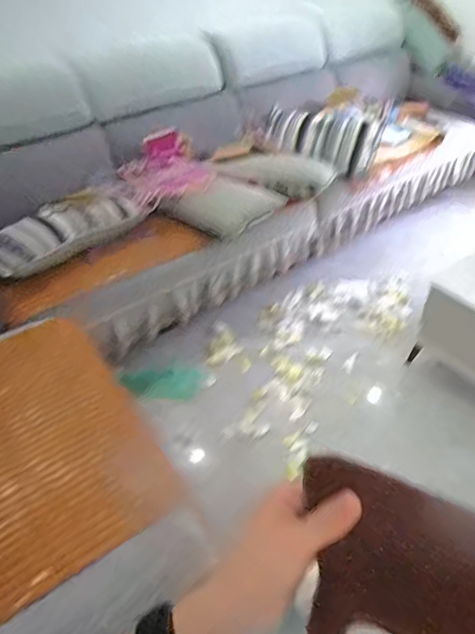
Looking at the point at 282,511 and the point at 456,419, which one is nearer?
the point at 282,511

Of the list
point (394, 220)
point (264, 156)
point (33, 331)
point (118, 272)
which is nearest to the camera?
point (33, 331)

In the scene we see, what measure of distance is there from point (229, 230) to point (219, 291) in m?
0.26

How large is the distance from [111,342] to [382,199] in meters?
1.45

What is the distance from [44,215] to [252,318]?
869 mm

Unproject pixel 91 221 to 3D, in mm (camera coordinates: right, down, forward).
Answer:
(-496, -326, 1584)

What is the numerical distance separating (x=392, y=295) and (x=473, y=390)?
573 millimetres

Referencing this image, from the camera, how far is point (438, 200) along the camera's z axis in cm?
239.6

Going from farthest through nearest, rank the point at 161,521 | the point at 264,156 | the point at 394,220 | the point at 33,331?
1. the point at 394,220
2. the point at 264,156
3. the point at 33,331
4. the point at 161,521

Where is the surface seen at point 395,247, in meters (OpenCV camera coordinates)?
(0.799, -0.349, 2.271)

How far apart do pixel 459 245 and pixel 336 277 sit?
2.113ft

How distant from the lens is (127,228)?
167.5cm

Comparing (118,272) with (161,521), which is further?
(118,272)

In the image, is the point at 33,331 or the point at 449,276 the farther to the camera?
the point at 449,276

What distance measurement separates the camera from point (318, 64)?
7.397 feet

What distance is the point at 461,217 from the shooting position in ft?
7.52

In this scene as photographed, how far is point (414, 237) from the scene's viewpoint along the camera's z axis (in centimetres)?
228.8

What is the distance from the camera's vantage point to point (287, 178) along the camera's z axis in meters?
1.84

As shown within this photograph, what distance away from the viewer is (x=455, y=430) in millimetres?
1717

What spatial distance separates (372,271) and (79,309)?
4.505ft

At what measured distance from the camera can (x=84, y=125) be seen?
1.68 meters

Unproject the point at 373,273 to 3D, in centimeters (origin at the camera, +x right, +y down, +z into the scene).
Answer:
(66.5, -21.5, 219.7)

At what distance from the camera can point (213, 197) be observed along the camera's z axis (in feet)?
5.69
